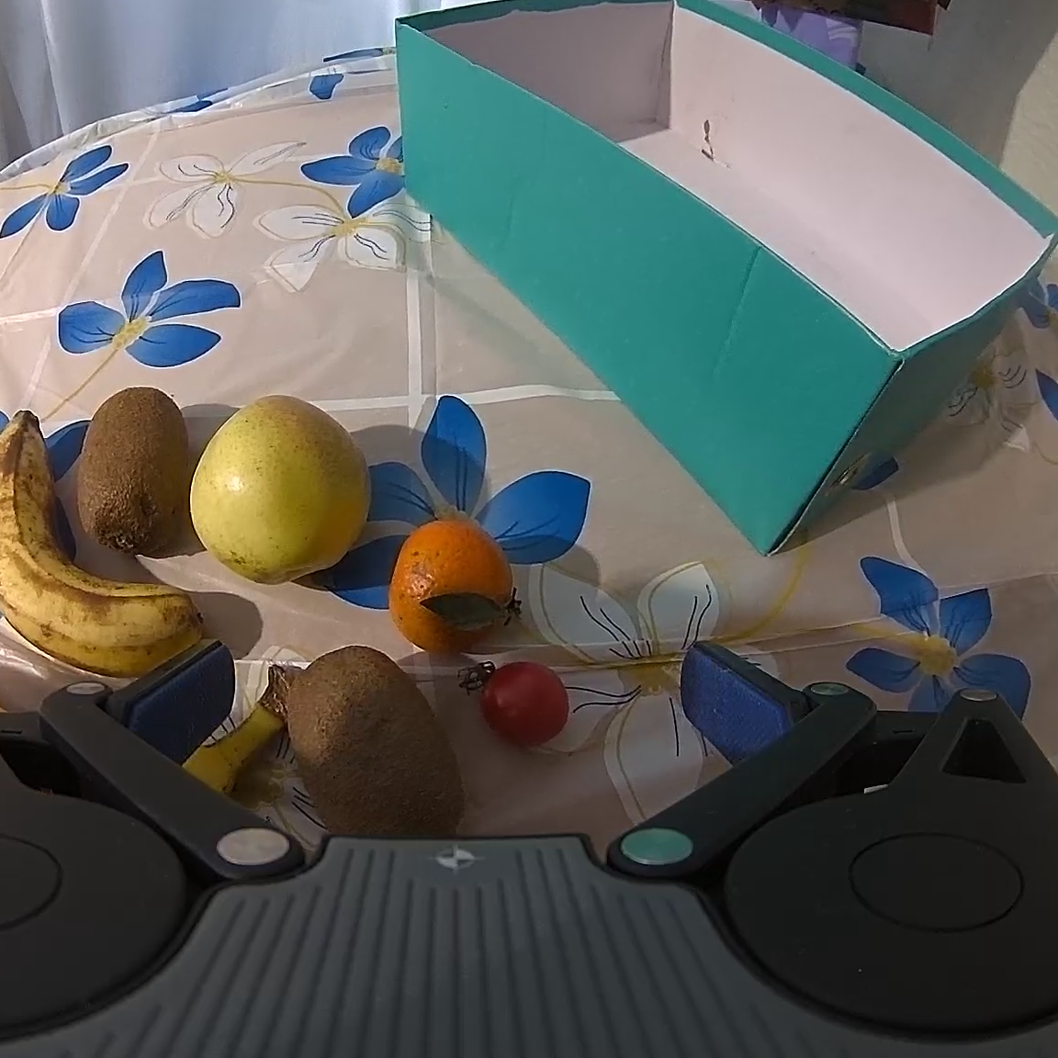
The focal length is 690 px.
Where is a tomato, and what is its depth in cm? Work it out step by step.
Pixel: (526, 703)
Endpoints: (481, 703), (568, 703)
Size in the image = 568 - 481 = 87 px
Actual size: about 2.6 cm
Depth = focal length * actual size / size in the image = 690 * 2.6 / 87 = 20.6 cm
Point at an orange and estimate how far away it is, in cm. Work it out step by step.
Pixel: (449, 554)
Endpoints: (390, 585), (512, 585)
Size in the image = 512 - 390 = 122 px
Actual size: about 3.7 cm
Depth = focal length * actual size / size in the image = 690 * 3.7 / 122 = 20.9 cm
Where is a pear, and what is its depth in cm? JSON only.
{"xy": [281, 483], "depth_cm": 20.5}
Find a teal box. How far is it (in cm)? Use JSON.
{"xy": [766, 252], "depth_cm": 17.9}
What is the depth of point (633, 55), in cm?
37.8
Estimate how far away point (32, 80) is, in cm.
43.5
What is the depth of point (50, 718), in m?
0.074
